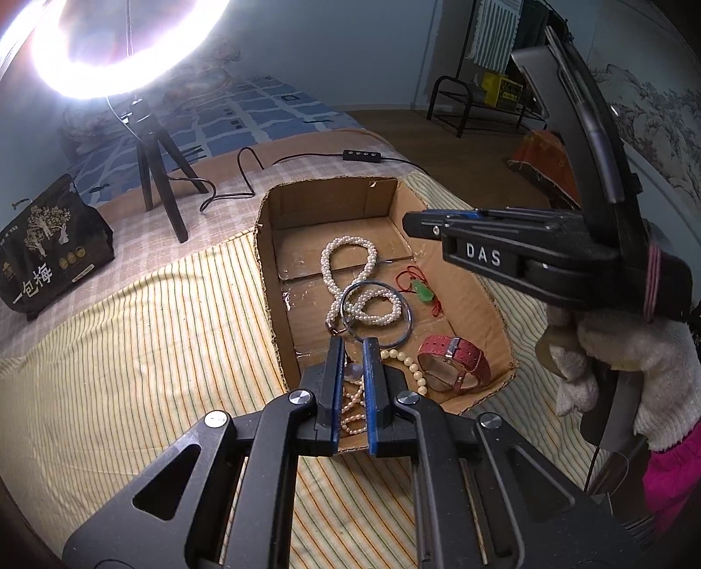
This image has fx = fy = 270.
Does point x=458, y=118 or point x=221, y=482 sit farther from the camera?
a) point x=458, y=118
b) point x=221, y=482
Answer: a)
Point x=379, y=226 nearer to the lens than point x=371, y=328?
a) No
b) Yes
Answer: a)
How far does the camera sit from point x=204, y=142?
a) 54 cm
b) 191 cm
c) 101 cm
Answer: a)
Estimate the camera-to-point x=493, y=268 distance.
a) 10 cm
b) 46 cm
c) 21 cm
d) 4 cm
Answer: a)
